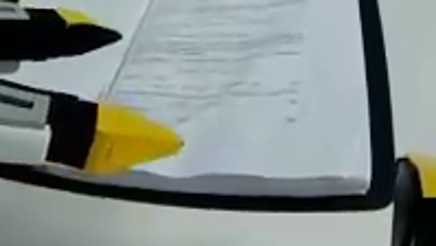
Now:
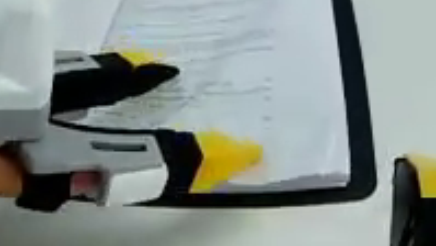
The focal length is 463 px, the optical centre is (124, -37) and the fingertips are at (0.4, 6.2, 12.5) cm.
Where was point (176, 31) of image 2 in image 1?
[204, 32]
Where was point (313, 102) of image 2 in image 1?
[336, 106]
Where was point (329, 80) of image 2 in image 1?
[353, 86]
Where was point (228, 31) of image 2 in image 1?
[256, 34]
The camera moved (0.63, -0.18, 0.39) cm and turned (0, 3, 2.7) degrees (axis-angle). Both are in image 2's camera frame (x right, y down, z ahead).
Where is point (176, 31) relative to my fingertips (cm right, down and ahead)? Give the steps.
Same point in image 1: (204, 32)
Lens distortion: small
With the camera's turn undone = (204, 32) rotated by (0, -3, -2.7) degrees = (182, 28)
Parallax in x = 182 - 176 = 6 px, too small to triangulate
Depth by eye: about 35.8 cm
Right of the camera = (x - centre x) * depth / focal length = (176 - 124) * 35.8 / 463 = 4.0 cm
Down from the camera = (y - centre y) * depth / focal length = (31 - (-37)) * 35.8 / 463 = 5.3 cm
From the fingertips = (right, down, depth) - fingertips = (4.0, 5.3, 35.8) - (0.4, 6.2, 12.5) = (3.6, -0.9, 23.3) cm
Would the fingertips close on that exact spot? no
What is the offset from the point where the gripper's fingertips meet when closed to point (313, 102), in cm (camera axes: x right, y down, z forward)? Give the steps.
Same point in image 1: (336, 106)
Lens distortion: too large to triangulate
Depth by eye: about 25.2 cm
Right of the camera: about 11.3 cm
Down from the camera: about 8.3 cm
From the fingertips = (right, down, depth) - fingertips = (11.3, 8.3, 25.2) - (0.4, 6.2, 12.5) = (10.9, 2.1, 12.7) cm
Would the fingertips close on that exact spot? no
